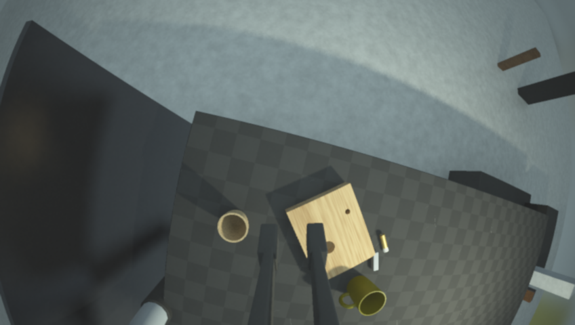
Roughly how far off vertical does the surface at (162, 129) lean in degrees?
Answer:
0
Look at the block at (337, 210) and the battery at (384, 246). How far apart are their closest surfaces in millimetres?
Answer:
33
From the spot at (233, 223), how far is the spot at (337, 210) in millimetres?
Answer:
231
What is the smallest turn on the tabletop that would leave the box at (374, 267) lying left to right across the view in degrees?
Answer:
83
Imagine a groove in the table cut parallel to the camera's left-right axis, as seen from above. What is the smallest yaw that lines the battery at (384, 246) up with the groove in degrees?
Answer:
70
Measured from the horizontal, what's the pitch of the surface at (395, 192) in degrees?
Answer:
0
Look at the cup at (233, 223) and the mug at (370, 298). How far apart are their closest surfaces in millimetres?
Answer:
282
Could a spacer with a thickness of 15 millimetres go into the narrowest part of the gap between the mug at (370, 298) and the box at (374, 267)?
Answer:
yes
